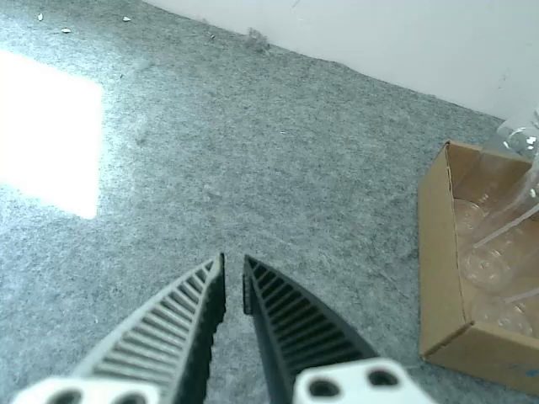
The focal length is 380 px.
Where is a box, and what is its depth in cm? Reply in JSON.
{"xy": [438, 252], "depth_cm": 27.7}
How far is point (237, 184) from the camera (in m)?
0.349
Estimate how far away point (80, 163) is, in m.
0.347
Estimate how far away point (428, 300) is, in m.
0.269
